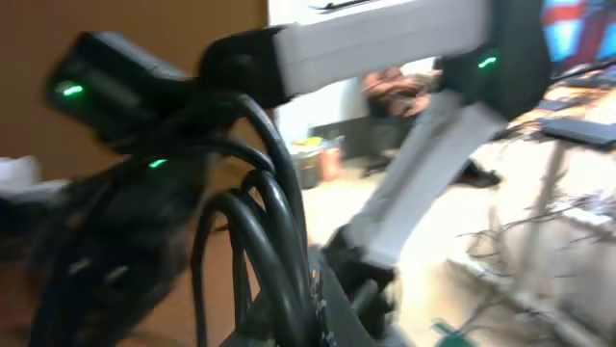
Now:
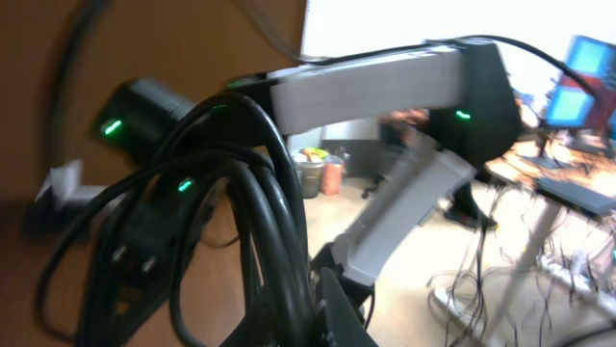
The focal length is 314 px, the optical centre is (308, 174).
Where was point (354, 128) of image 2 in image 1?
[343, 109]
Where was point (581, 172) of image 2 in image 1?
[583, 107]
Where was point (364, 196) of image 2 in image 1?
[366, 175]
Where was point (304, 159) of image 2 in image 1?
[299, 149]
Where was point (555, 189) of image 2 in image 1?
[563, 129]
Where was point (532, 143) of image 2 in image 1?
hidden
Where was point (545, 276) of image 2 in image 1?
[563, 219]
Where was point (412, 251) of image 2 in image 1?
[424, 220]
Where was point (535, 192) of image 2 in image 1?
[543, 136]
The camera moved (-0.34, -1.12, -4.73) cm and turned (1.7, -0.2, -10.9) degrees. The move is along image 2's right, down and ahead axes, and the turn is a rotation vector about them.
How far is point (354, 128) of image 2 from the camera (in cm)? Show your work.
In image 1: (343, 109)
Lens distortion: small
With the camera's turn undone = (343, 109) rotated by (-1.7, 0.2, 10.9) degrees = (355, 126)
Shift in y = 126 - 128 = -2 px, too small to triangulate
Depth by eye ≈ 277.3 cm
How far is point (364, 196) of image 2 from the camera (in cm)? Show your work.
In image 1: (366, 175)
Lens distortion: small
With the camera's turn undone = (366, 175) rotated by (-1.7, 0.2, 10.9) degrees = (365, 195)
Shift in x = 365 - 364 = 1 px, too small to triangulate
Depth by eye ≈ 273.7 cm
